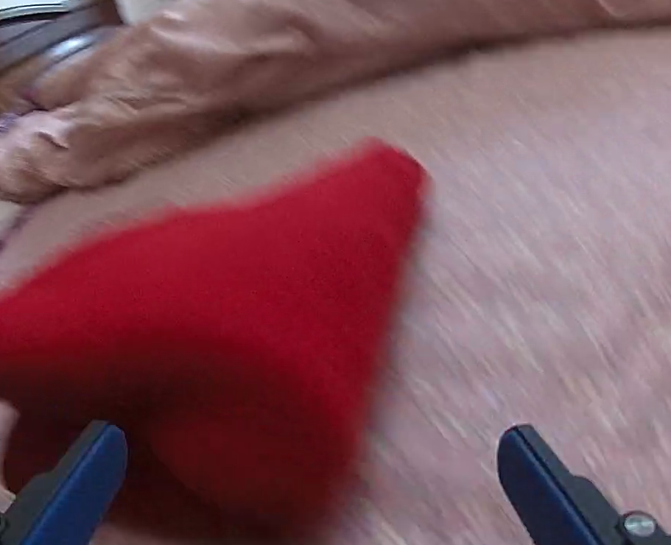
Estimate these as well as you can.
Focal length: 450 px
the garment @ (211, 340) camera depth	14 centimetres
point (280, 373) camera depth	14 centimetres
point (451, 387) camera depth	19 centimetres
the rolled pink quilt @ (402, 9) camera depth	47 centimetres
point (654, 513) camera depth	11 centimetres
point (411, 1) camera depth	46 centimetres
